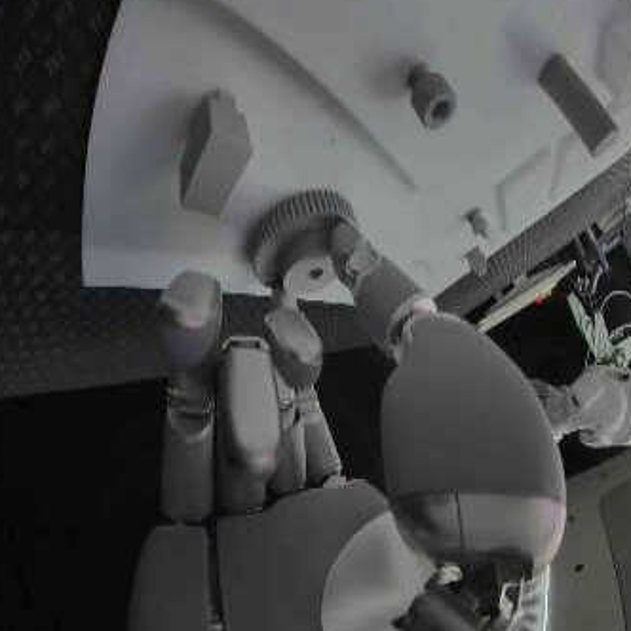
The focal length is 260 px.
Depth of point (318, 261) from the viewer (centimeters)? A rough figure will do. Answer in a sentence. Measured from the camera, point (318, 261) is 12 cm away.
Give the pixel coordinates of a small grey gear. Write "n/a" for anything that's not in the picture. (291, 232)
